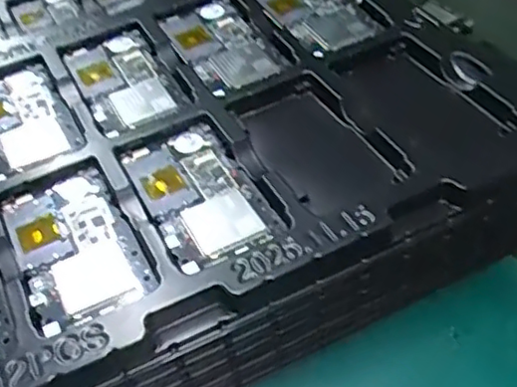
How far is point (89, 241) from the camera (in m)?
0.385
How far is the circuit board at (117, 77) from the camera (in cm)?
49.2
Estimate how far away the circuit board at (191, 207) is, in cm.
40.6
